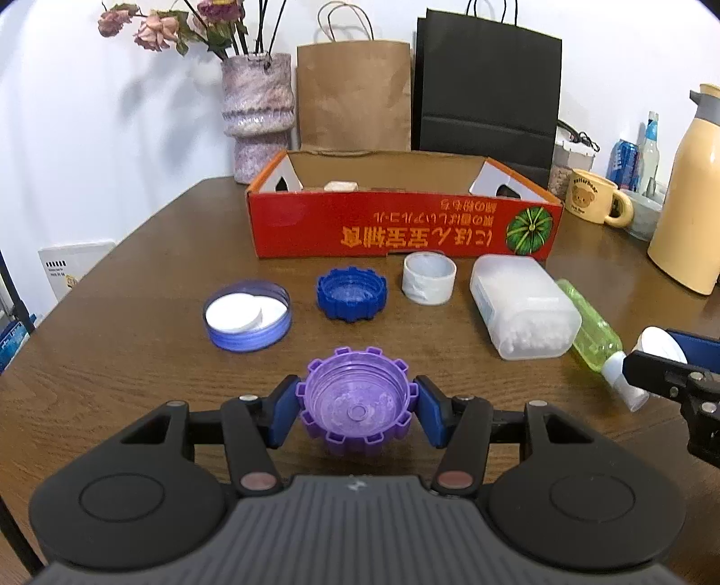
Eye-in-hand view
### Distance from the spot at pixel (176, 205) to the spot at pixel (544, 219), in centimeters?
Estimated: 55.8 centimeters.

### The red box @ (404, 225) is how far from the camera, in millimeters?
Maybe 323 millimeters.

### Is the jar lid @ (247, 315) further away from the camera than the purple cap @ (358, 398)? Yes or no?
Yes

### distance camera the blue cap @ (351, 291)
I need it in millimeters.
Around 268 millimeters.

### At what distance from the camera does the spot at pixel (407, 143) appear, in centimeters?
Roughly 56.7 centimeters.

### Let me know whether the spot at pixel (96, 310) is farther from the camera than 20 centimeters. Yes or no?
Yes

